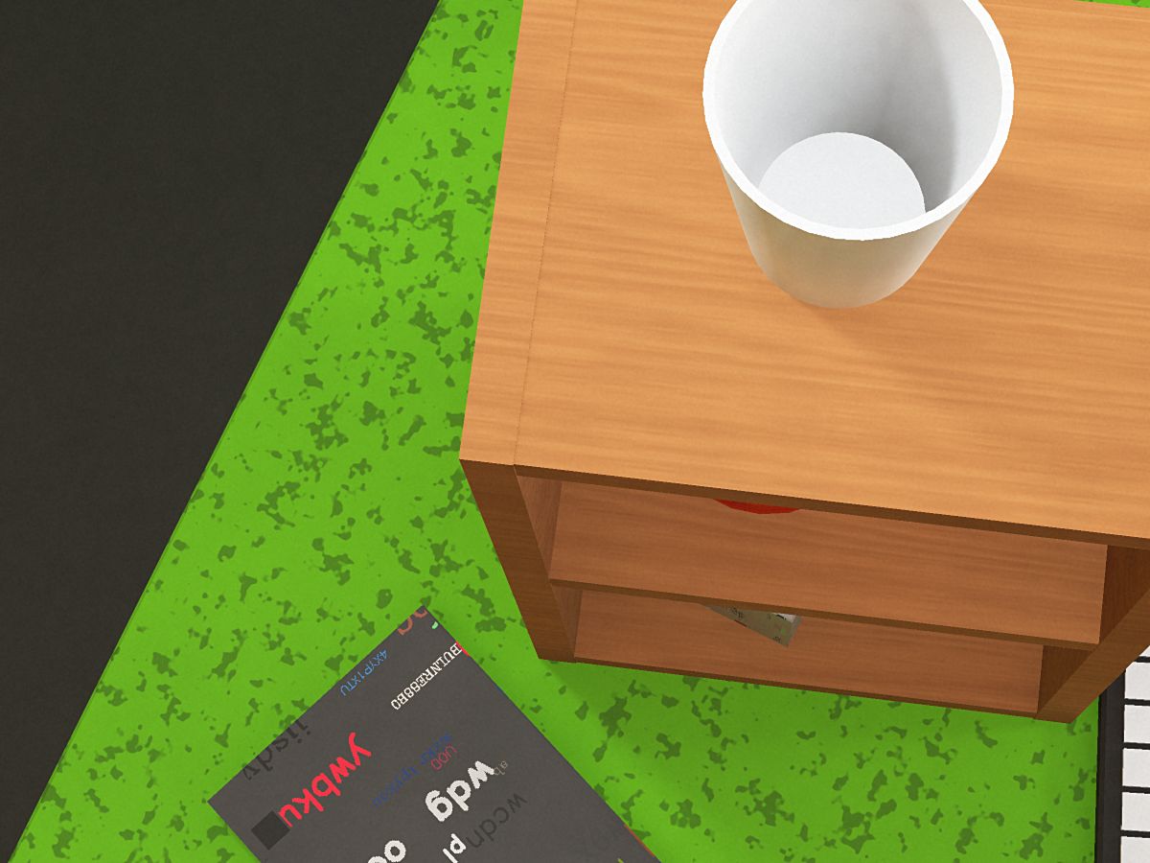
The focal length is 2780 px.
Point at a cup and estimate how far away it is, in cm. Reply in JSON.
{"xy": [854, 133], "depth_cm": 85.9}
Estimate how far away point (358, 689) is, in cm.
123.2
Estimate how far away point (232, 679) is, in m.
1.25
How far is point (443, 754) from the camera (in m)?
1.22
